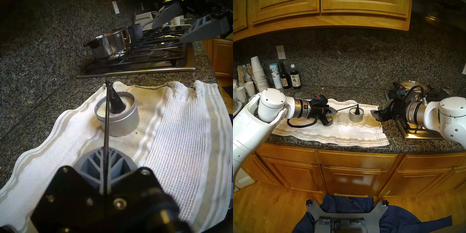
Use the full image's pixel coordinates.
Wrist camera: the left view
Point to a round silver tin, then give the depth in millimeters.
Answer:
(118, 123), 195 millimeters

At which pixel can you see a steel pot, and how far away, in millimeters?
[110, 43], 466 millimeters

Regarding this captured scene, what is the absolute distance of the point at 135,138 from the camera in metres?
0.21

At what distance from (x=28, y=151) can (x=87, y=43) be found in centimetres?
43.7

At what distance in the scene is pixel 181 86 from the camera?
25.9 cm

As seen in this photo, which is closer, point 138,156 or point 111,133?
point 138,156

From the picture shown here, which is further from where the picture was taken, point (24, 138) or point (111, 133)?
point (24, 138)

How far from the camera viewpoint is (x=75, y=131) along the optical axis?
0.26m

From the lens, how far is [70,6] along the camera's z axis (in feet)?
1.63

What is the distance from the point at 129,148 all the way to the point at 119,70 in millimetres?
346

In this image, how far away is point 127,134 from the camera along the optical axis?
0.22 m

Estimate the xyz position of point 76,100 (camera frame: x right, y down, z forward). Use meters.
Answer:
(-0.136, -0.056, 0.386)

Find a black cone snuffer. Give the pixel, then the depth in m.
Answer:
(116, 102), 0.204 m

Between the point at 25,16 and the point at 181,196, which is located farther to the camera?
the point at 25,16

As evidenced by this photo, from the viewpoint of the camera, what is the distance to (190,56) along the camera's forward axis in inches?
14.95

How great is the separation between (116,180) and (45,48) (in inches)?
24.04

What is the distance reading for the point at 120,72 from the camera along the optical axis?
1.437ft

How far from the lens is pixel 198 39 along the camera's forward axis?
13.0 cm

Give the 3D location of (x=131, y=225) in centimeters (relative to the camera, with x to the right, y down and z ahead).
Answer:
(0.7, 4.3, 3.8)

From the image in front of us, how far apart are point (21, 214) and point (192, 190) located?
270mm
